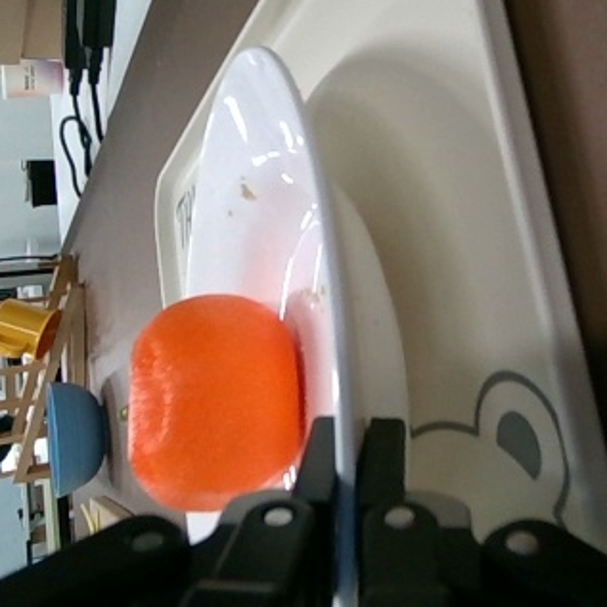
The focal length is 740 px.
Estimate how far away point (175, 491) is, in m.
0.23
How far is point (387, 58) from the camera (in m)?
0.23
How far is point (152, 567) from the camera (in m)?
0.10
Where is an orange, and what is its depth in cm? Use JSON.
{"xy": [217, 401], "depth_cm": 23.6}
